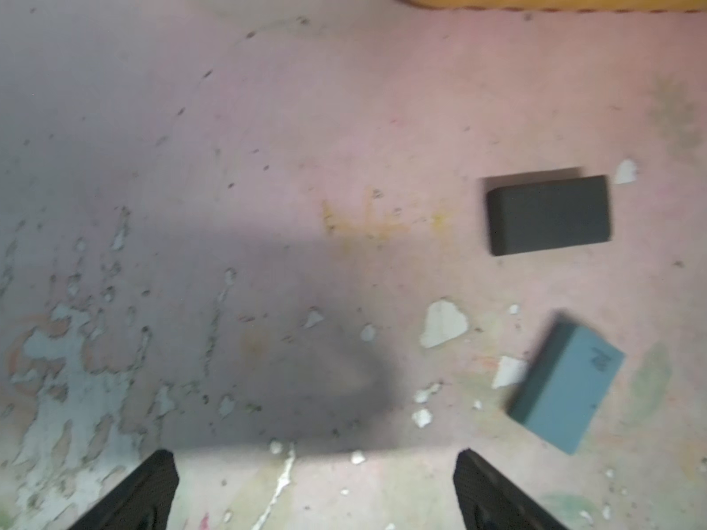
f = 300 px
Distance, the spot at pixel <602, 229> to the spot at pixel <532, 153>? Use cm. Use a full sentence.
The real-world distance between the spot at pixel <602, 229> and the spot at pixel <532, 153> is approximately 3.8 cm.

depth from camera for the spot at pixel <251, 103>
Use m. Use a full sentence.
The camera is separated from the spot at pixel <251, 103> by 0.113 m.

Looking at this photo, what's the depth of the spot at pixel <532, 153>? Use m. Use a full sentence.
In camera coordinates, the spot at pixel <532, 153> has a depth of 0.133 m.

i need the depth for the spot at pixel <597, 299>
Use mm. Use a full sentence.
The spot at pixel <597, 299> appears at a camera distance of 138 mm.

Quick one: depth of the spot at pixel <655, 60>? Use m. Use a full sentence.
The depth of the spot at pixel <655, 60> is 0.143 m.

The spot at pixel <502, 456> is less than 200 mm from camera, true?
Yes.

